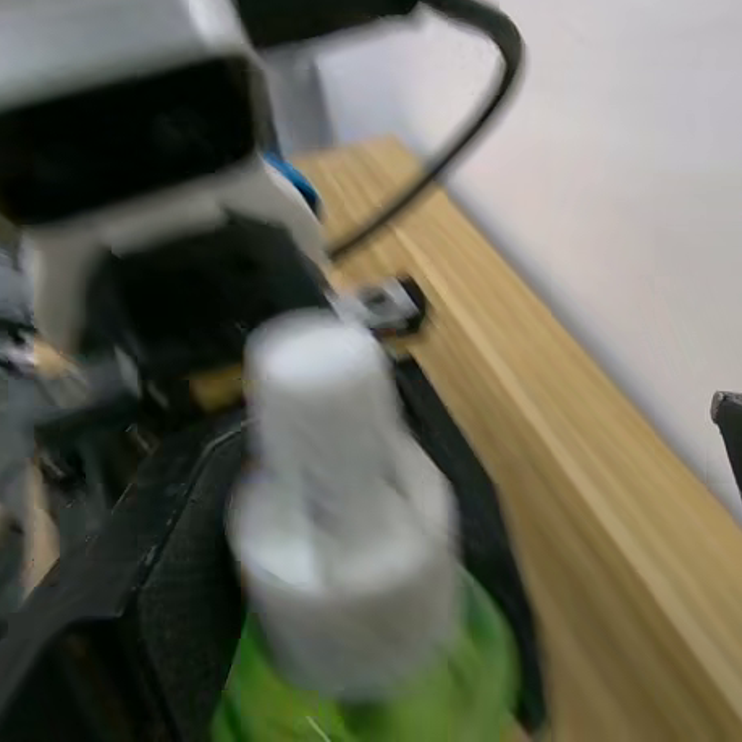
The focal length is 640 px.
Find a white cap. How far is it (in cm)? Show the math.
Position in the image: (341, 516)
Edges: (229, 539), (439, 471)
Span in the image = √((439 - 229)² + (539 - 471)²) = 221 px
True span ≈ 2.6 cm
Distance = focal length × true span / span in the image = 640 × 2.6 / 221 = 7.5 cm
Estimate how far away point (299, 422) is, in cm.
6.3
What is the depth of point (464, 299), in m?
0.360
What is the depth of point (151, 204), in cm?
11.0
